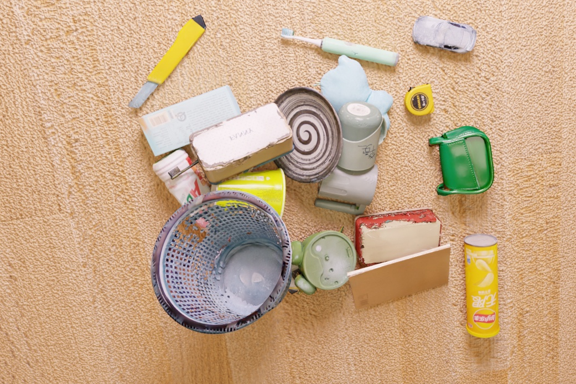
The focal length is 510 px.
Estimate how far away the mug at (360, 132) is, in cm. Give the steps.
Edge pixels: (361, 101), (360, 171)
Physical size parallel to the image plane ≈ 12.9 cm
Size in pixels = sqrt((361 - 360)^2 + (171 - 101)^2) = 70 px
Distance from the camera = focal length * physical size / size in pixels = 510 * 12.9 / 70 = 94.0 cm
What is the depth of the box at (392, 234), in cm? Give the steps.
Edge pixels: (355, 242), (440, 231)
Physical size parallel to the image plane ≈ 17.2 cm
Size in pixels = sqrt((440 - 355)^2 + (242 - 231)^2) = 86 px
Distance from the camera = focal length * physical size / size in pixels = 510 * 17.2 / 86 = 102.0 cm
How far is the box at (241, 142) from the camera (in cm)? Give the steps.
Edge pixels: (199, 164), (290, 127)
Physical size parallel to the image plane ≈ 17.3 cm
Size in pixels = sqrt((290 - 199)^2 + (164 - 127)^2) = 98 px
Distance from the camera = focal length * physical size / size in pixels = 510 * 17.3 / 98 = 90.0 cm
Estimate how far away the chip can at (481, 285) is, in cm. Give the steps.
Edge pixels: (480, 233), (482, 338)
Physical size parallel to the image plane ≈ 22.3 cm
Size in pixels = sqrt((482 - 480)^2 + (338 - 233)^2) = 105 px
Distance from the camera = focal length * physical size / size in pixels = 510 * 22.3 / 105 = 108.3 cm
